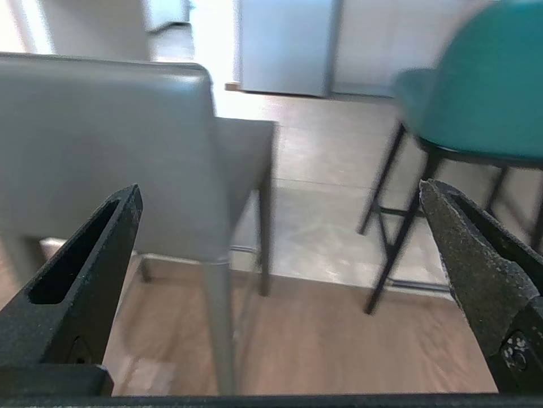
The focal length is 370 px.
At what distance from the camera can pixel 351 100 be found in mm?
2467

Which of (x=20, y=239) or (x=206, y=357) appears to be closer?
(x=20, y=239)

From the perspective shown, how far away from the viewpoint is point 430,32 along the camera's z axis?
7.534ft

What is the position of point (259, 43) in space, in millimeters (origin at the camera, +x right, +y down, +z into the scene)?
(-83, -1048, 2380)

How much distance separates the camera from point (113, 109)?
0.38 m

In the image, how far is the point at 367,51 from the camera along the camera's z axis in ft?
7.91

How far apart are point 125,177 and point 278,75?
2.23m

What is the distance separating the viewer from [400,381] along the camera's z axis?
91.5cm

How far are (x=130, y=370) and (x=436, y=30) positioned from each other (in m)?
2.45

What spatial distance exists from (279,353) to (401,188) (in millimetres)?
980

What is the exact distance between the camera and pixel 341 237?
1.35 m

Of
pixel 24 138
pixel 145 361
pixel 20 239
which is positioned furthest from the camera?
pixel 145 361

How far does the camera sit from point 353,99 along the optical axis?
246.8cm

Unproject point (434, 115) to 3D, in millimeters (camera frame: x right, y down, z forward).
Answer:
(323, -176, 736)

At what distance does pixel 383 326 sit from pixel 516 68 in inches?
28.28

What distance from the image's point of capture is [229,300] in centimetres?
55.9

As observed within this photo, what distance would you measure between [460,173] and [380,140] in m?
0.43

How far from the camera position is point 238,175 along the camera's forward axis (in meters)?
0.60

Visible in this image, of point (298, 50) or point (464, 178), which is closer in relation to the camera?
point (464, 178)

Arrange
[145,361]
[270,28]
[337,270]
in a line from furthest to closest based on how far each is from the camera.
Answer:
[270,28]
[337,270]
[145,361]

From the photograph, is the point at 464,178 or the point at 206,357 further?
the point at 464,178

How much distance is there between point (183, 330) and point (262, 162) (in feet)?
1.93

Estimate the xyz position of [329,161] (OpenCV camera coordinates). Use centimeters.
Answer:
(27.9, -20.5, 178.8)
